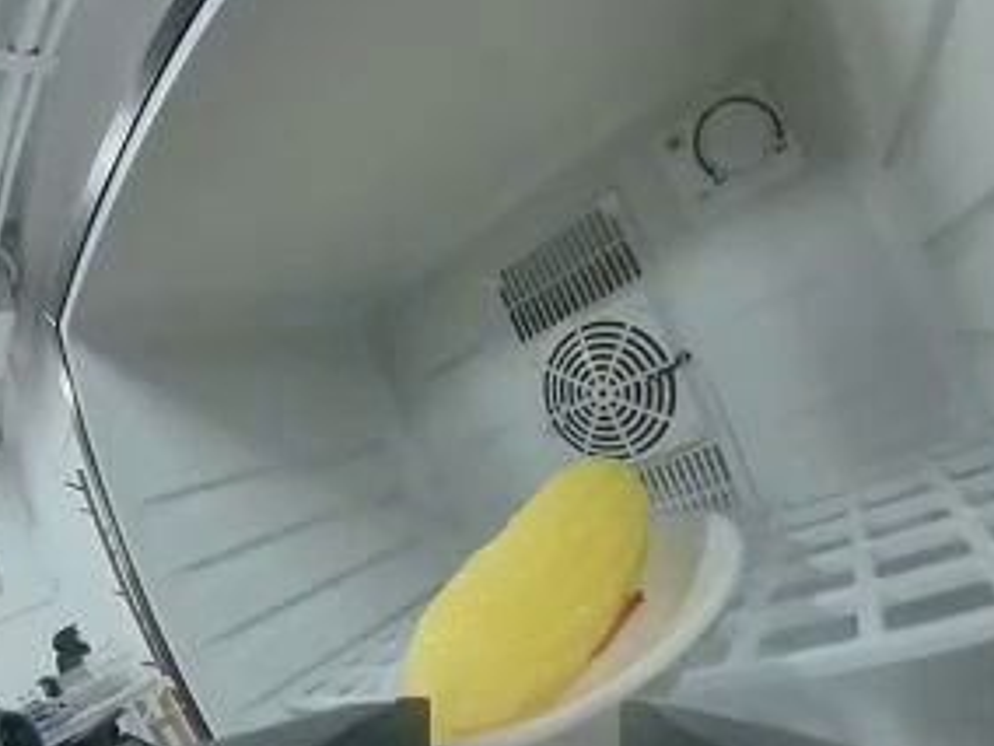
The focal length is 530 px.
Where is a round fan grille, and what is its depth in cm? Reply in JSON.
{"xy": [610, 380], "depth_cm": 30.1}
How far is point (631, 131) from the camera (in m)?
0.26
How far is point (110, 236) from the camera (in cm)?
19.0
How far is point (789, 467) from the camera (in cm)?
26.3
